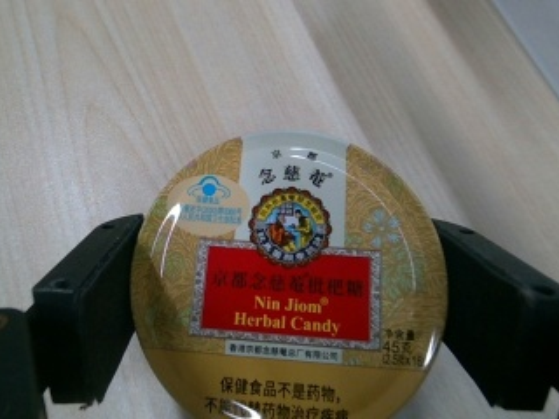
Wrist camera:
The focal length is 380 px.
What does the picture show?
It shows a round gold tin of Nin Jiom Herbal Candy between the black fingers of a gripper, over a light wood-grain surface.
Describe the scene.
A round, gold-coloured tin of Nin Jiom Herbal Candy is held between two black gripper fingers. Its lid has a red label with yellow text, Chinese writing and a round emblem showing figures. Behind it is a pale surface with a wood-grain pattern.
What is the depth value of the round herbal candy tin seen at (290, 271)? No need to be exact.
Roughly 8 cm
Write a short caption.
A gripper holding a round tin of herbal candy.
